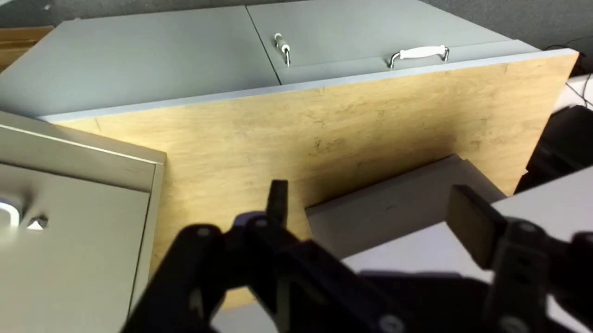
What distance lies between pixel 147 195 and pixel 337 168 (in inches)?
15.17

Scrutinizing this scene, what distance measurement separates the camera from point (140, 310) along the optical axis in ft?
0.263

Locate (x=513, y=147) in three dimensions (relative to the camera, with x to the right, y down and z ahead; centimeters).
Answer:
(51.4, -4.9, 81.5)

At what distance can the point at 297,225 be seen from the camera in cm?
81.1

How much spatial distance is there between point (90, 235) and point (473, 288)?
44.3 centimetres

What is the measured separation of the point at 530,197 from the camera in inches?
12.85

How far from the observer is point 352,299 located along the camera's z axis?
2.97 inches

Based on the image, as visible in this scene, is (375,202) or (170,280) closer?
(170,280)

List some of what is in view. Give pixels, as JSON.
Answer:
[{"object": "white bar handle", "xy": [421, 52]}]

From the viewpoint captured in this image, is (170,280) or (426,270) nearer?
(170,280)

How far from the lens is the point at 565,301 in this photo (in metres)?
0.115

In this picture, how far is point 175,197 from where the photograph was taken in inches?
27.15

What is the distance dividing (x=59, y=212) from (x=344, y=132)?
1.596 ft

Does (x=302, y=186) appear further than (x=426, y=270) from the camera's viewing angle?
Yes

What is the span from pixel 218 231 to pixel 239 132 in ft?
1.754

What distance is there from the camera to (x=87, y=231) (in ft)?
1.363

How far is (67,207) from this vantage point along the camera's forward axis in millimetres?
424

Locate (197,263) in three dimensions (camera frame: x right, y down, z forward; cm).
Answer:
(-2.9, 2.7, 9.6)
